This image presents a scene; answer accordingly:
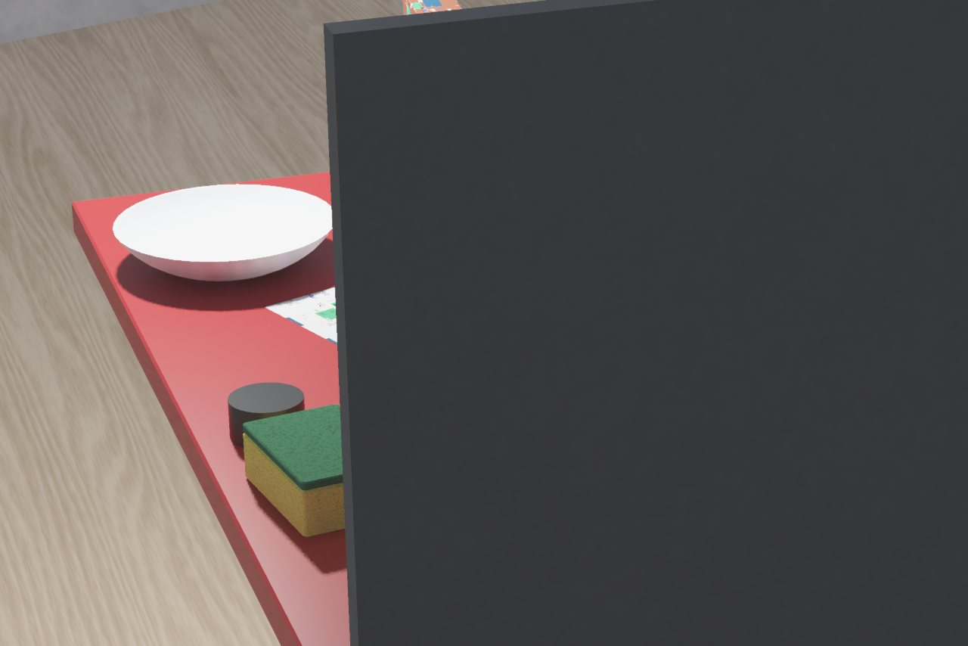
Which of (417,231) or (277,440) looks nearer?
(417,231)

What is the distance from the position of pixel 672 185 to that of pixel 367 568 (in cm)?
26.0

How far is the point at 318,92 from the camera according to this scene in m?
5.16

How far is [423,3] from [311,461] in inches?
25.02

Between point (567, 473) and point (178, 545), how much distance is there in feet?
6.53

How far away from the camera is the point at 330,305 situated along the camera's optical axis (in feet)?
7.66

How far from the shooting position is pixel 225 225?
97.58 inches

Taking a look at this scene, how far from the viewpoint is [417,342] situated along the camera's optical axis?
1.54 m

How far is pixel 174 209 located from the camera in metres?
2.48

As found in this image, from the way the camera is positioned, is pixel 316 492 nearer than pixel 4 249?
Yes

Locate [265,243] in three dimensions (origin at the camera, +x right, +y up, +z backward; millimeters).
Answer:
(-180, 65, -2452)

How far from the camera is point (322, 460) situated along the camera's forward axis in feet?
6.46

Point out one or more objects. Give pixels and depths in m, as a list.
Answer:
- bowl [224,230]: 2.475 m

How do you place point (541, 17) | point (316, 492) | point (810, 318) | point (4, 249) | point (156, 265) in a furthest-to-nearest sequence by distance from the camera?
1. point (4, 249)
2. point (156, 265)
3. point (316, 492)
4. point (810, 318)
5. point (541, 17)

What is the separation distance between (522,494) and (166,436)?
228.0 cm

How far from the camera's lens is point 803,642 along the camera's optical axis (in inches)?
66.12

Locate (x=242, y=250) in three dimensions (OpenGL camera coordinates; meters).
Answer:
(-0.198, 0.060, -2.440)

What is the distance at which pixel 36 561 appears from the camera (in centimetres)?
350.5
